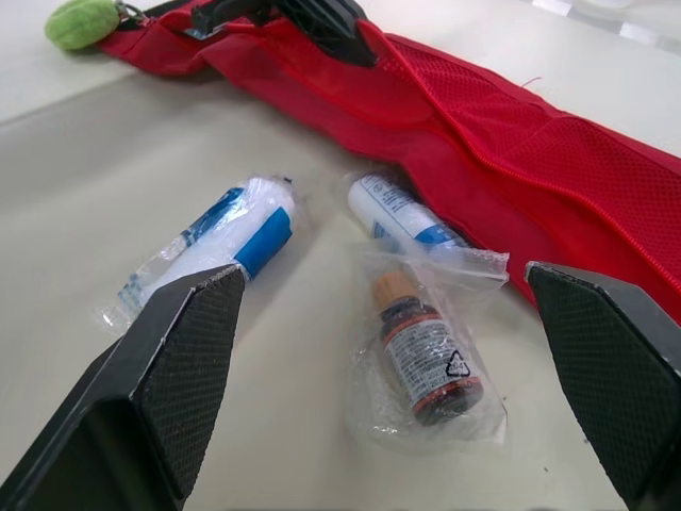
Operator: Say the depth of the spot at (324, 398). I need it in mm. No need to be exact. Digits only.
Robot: 167
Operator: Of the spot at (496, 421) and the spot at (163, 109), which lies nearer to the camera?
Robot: spot at (496, 421)
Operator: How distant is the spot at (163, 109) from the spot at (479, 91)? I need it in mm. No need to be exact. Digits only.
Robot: 216
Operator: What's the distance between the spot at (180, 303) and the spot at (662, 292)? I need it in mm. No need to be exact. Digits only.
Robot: 200
